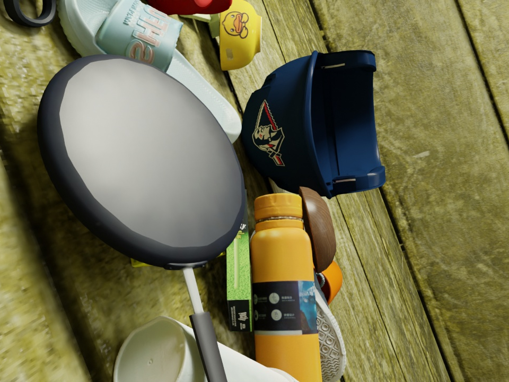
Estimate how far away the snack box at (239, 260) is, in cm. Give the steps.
Edges: (246, 190), (251, 331)
Actual size: about 16.8 cm
Size in pixels = sqrt((251 - 246)^2 + (331 - 190)^2) = 141 px
Focal length: about 490 px
Distance from the camera = focal length * actual size / size in pixels = 490 * 16.8 / 141 = 58.4 cm
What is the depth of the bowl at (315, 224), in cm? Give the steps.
Edges: (306, 187), (325, 269)
Actual size: about 11.2 cm
Size in pixels = sqrt((325 - 306)^2 + (269 - 187)^2) = 84 px
Distance from the camera = focal length * actual size / size in pixels = 490 * 11.2 / 84 = 65.3 cm
